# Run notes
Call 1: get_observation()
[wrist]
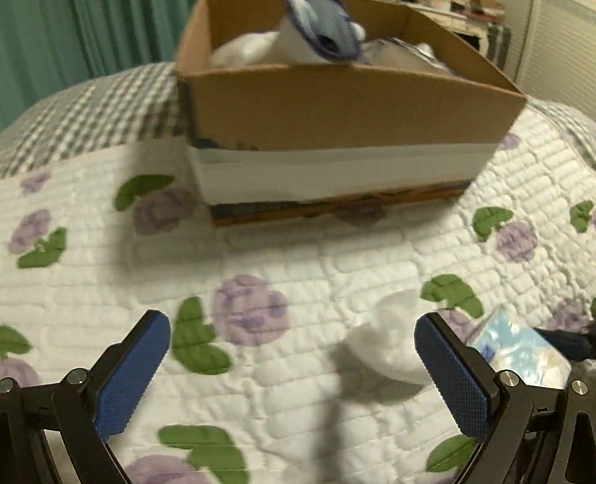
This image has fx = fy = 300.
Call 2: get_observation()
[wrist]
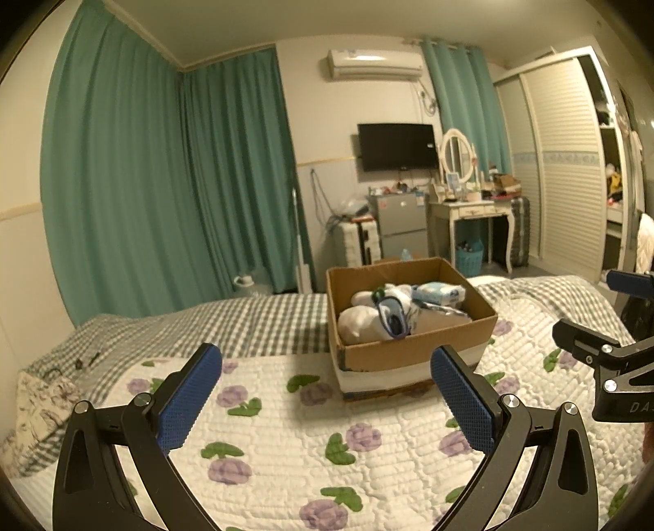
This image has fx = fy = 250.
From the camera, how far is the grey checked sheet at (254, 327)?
Approximately 47.4 cm.
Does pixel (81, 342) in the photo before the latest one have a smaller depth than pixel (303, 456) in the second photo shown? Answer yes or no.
Yes.
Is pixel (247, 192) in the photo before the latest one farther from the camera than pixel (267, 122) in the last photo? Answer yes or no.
No.
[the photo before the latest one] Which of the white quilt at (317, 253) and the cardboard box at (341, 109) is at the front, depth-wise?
The cardboard box.
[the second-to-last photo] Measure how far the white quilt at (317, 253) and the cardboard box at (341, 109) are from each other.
Approximately 9.3 cm.
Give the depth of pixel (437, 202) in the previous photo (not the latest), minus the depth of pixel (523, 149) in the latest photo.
-147.1 cm.
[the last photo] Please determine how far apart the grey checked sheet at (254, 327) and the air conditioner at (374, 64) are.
Approximately 223.2 cm.
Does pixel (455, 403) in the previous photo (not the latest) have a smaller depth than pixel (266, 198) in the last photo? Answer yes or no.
Yes.
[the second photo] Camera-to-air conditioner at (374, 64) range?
Approximately 155.4 cm.
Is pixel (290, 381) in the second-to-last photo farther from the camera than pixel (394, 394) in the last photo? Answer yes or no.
No.
